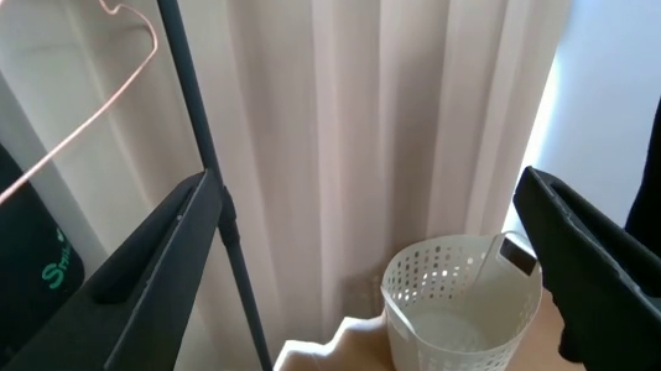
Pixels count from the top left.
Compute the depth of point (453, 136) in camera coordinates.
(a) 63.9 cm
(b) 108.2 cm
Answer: b
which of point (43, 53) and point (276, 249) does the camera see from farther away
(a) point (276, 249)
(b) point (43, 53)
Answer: a
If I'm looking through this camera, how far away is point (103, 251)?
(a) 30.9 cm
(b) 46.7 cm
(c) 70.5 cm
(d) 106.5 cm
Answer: c
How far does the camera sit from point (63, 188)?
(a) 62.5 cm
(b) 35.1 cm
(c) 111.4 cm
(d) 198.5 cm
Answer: a
